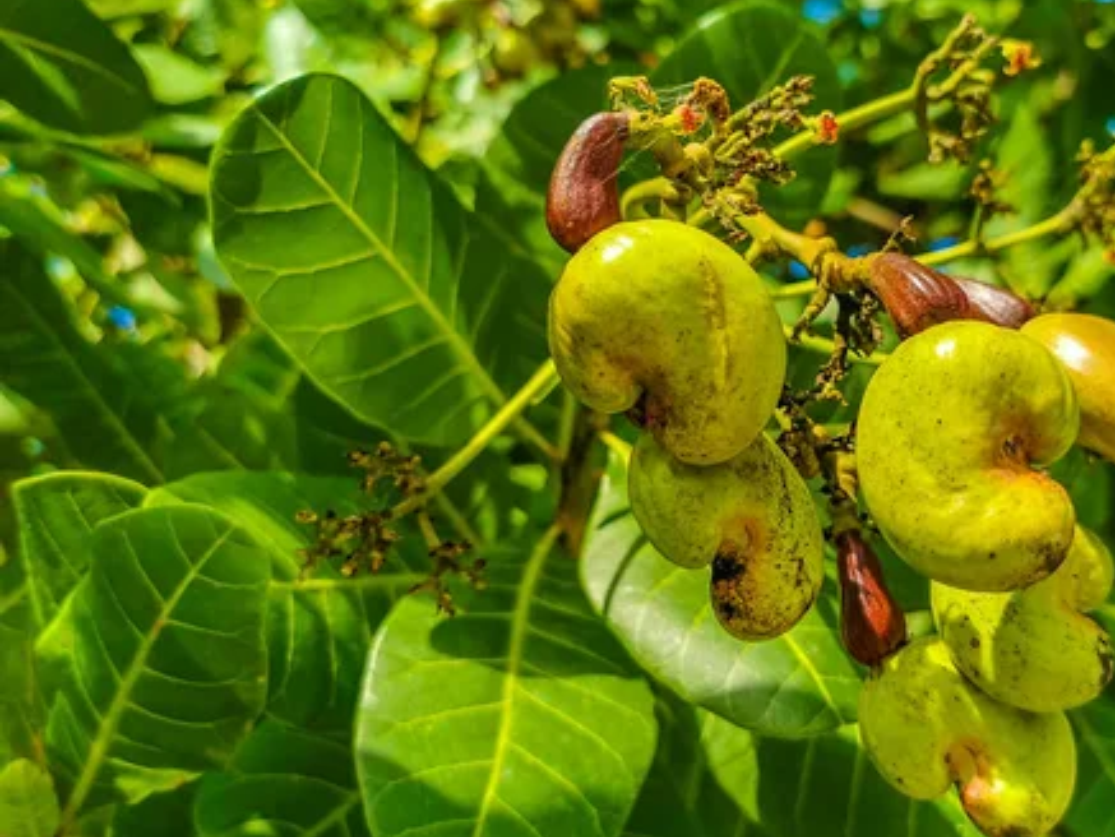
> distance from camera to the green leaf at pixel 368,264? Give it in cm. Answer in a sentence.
The green leaf at pixel 368,264 sits 45 centimeters from the camera.
